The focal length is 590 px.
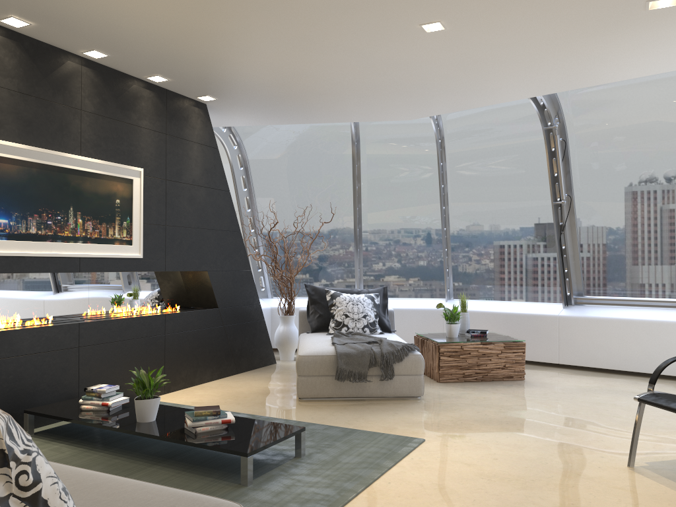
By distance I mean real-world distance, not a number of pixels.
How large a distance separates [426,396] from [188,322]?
243 centimetres

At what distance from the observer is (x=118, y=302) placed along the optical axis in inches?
217

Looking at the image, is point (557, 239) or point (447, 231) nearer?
point (557, 239)

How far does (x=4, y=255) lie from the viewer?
409cm

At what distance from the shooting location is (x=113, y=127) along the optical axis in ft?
16.4

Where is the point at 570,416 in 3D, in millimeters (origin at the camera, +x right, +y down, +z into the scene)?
(1869, 1312, 4702)

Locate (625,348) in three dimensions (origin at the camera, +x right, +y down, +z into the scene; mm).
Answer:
(3174, 1053, 6463)

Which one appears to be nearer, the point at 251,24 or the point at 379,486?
the point at 379,486

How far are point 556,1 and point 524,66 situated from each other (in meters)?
1.23

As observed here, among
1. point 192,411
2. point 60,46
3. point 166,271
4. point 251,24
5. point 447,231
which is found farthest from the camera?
point 447,231

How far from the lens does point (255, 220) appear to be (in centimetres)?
844

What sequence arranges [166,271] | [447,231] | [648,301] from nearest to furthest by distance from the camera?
[166,271]
[648,301]
[447,231]

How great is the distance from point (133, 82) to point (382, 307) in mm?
3590

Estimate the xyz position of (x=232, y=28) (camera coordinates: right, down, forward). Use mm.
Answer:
(-752, -1600, 4155)

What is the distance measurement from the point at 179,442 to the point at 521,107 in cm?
544

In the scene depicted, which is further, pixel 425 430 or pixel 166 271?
pixel 166 271

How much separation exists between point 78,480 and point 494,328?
6111 millimetres

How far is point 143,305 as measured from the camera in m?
5.79

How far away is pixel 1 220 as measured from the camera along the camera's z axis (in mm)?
4094

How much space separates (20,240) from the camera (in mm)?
4220

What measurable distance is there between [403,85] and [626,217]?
316 cm

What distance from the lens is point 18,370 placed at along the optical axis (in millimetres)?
4201

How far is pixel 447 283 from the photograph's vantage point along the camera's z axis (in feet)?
26.8
